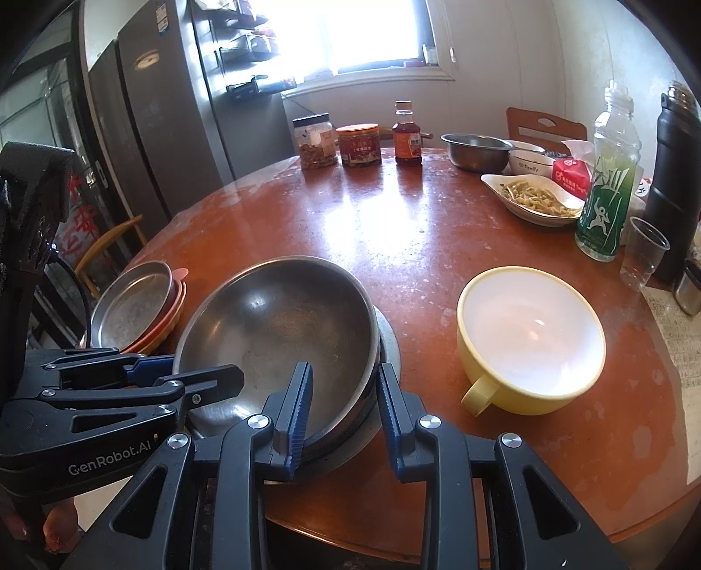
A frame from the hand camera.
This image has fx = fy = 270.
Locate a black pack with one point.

black pack not found

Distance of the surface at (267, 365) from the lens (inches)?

6.5

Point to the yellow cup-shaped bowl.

(530, 338)

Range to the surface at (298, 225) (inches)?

15.1

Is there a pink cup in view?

no

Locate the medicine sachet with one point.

not visible

